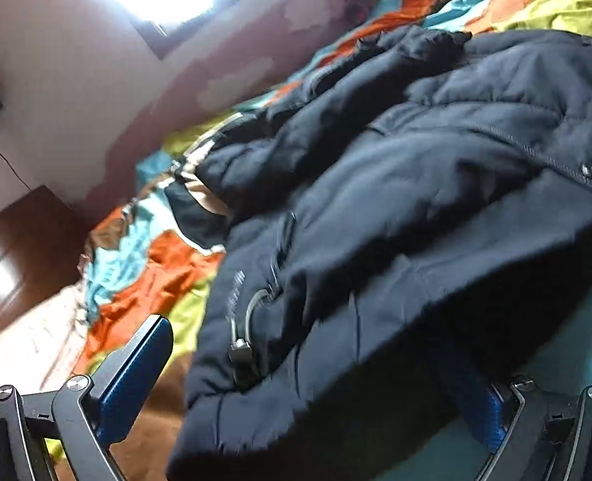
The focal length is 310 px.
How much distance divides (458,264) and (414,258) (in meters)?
0.019

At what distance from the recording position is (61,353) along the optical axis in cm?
44.1

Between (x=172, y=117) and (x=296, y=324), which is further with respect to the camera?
(x=172, y=117)

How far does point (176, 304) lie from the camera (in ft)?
1.328

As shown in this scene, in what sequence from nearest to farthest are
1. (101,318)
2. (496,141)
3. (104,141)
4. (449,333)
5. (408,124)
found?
(449,333), (496,141), (408,124), (101,318), (104,141)

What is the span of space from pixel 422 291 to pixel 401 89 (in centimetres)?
32.9

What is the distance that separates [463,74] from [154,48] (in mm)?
1311

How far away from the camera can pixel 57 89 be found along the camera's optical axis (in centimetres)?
99.6

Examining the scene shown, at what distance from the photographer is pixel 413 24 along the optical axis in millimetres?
674

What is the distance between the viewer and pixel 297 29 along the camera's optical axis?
111.7 cm

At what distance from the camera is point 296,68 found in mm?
1200

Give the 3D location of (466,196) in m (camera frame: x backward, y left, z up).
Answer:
(-0.113, -0.071, 0.018)

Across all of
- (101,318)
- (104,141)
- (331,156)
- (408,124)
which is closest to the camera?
(408,124)

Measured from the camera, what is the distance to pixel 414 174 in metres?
0.134

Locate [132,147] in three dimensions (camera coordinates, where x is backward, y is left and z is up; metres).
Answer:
(-1.224, 0.758, 0.423)

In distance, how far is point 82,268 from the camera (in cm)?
66.2

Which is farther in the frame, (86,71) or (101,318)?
(86,71)

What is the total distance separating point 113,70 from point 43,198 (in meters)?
0.683

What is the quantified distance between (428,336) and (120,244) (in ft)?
2.467

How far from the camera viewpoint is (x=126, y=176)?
1.276m

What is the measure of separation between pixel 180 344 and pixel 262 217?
174 millimetres

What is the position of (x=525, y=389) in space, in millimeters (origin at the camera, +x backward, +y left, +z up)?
(-58, -62, -41)

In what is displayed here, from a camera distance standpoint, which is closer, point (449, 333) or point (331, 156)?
point (449, 333)
